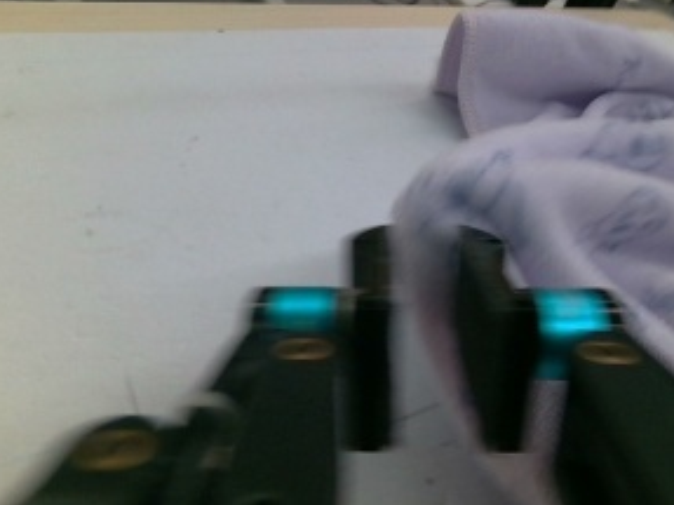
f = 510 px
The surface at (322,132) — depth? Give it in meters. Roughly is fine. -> 0.24m
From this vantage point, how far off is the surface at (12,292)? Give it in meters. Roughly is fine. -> 0.16m
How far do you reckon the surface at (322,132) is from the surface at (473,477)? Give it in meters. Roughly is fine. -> 0.16m
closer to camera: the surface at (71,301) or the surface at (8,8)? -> the surface at (71,301)
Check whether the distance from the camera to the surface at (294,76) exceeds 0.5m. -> no
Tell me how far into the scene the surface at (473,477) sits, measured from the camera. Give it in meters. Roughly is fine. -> 0.14m
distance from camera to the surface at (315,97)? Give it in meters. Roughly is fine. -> 0.25m
